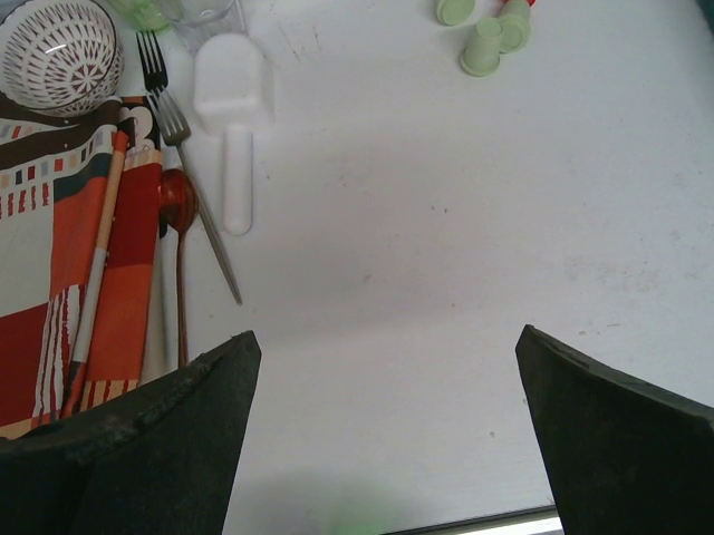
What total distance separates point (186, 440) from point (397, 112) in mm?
371

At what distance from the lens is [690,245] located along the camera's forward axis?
1.167ft

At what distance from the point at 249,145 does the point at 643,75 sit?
1.211ft

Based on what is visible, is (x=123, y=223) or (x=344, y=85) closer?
(x=123, y=223)

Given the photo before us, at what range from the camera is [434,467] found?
32.9cm

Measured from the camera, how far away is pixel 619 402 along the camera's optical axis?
0.084 m

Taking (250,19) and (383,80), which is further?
(250,19)

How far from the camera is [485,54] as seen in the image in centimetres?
38.6

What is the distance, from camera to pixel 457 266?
0.365m

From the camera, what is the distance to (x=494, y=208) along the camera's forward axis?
376mm

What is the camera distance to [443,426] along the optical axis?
0.336m

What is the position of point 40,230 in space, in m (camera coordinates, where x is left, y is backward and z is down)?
(0.280, -0.381, -0.035)

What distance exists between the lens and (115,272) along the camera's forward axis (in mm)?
362

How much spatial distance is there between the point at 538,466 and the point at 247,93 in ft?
1.251

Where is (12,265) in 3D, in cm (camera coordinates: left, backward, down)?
(30.4, -38.1, -0.3)

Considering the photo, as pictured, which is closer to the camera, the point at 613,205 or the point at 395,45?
the point at 613,205

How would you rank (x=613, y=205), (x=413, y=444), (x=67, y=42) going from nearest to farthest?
(x=413, y=444), (x=613, y=205), (x=67, y=42)

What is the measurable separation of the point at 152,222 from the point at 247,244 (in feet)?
0.267

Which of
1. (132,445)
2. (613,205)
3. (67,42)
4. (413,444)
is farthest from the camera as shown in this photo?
(67,42)

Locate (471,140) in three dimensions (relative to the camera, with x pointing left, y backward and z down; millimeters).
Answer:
(-102, -394, -116)

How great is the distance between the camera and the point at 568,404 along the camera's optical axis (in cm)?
10.3

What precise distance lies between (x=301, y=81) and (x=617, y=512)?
16.58 inches

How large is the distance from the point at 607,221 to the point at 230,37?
367 mm
